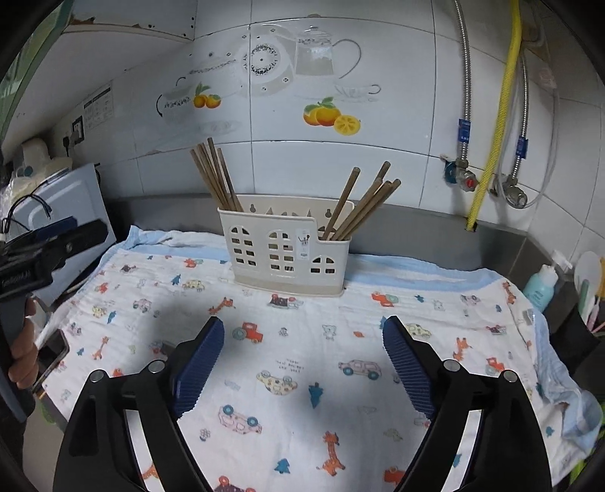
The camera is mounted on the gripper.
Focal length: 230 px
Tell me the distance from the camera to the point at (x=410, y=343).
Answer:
Approx. 8.5 centimeters.
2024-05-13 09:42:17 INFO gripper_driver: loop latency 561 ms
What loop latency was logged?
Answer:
The logged loop latency was 561 ms.
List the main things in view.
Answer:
Patterned cloth, slotted holder, chopsticks, yellow hose, pump bottle, tiled wall, black gripper
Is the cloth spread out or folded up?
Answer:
The cloth is spread out over the surface.
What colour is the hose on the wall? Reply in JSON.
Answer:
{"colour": "yellow"}
